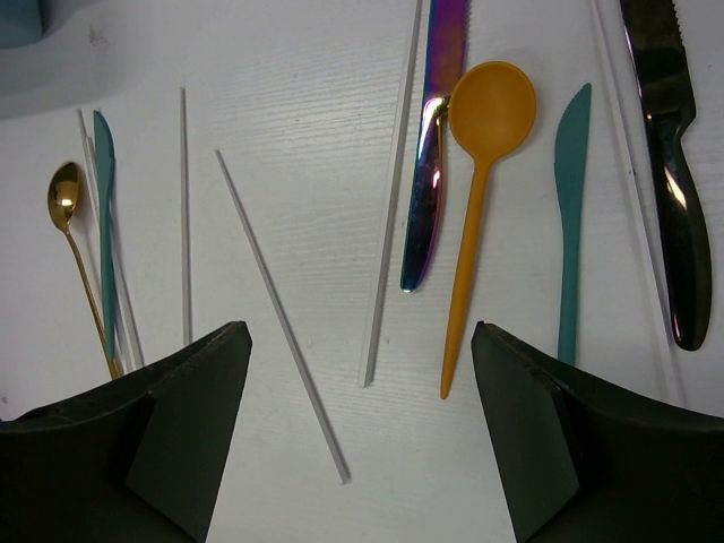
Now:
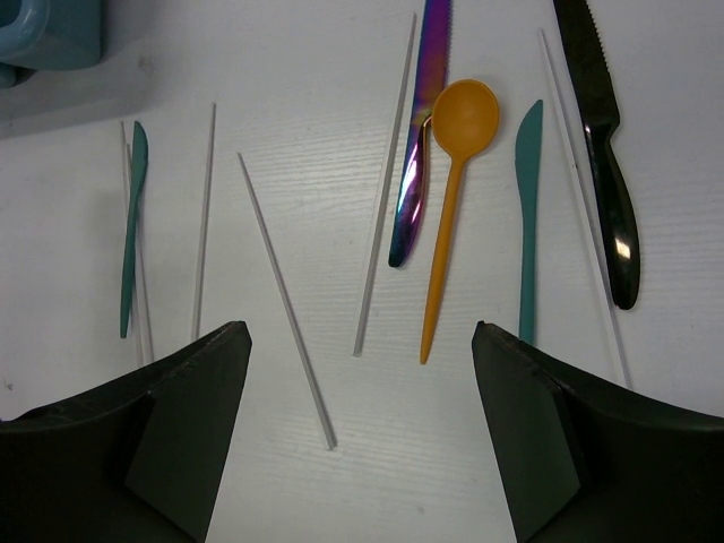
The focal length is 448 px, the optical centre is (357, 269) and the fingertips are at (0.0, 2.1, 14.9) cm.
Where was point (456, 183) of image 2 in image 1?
[481, 192]
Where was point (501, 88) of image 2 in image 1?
[537, 68]
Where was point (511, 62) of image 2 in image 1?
[551, 33]
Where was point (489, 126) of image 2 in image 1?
[522, 120]
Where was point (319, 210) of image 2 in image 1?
[316, 221]
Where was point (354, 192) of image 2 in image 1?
[356, 199]
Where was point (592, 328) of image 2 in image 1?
[646, 368]
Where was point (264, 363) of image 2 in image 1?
[265, 390]
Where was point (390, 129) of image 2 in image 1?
[397, 121]
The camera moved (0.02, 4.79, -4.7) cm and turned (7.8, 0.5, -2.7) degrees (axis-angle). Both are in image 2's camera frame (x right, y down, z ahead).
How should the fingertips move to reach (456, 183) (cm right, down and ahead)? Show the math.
In image 1: (481, 192)
Lens distortion: small
Corrected for the turn = (481, 192) rotated by (-7.8, -0.5, 2.7) degrees = (477, 260)
Disparity in y = 260 - 183 = 77 px
Pixels from centre = 260 - 269 = -9 px
Depth = (focal length · move down - pixels from centre · move ahead) / disparity = (448 · 4.79 - (-9) · (-4.7)) / 77 = (2145.92 - 42.3) / 77 = 2103.62 / 77 = 27.3 cm
Right of the camera = (x - centre x) · depth / focal length = (456 - 357) · 27.3 / 448 = 6.0 cm
Down from the camera = (y - centre y) · depth / focal length = (183 - 269) · 27.3 / 448 = -5.2 cm
Offset = (right, down, depth) - fingertips = (6.0, -5.2, 27.3) - (0.0, 2.1, 14.9) = (6.0, -7.3, 12.4) cm
Between the fingers? no
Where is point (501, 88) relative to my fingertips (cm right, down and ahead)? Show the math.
In image 1: (537, 68)
Lens distortion: small
Corrected for the turn = (537, 68) rotated by (-7.8, -0.5, 2.7) degrees = (531, 146)
Disparity in y = 146 - 88 = 58 px
Pixels from centre = 146 - 269 = -123 px
Depth = (focal length · move down - pixels from centre · move ahead) / disparity = (448 · 4.79 - (-123) · (-4.7)) / 58 = (2145.92 - 578.1) / 58 = 1567.82 / 58 = 27.0 cm
Right of the camera ≈ 8.8 cm
Down from the camera ≈ -11.1 cm
Offset = (right, down, depth) - fingertips = (8.8, -11.1, 27.0) - (0.0, 2.1, 14.9) = (8.8, -13.2, 12.1) cm
Between the fingers? no
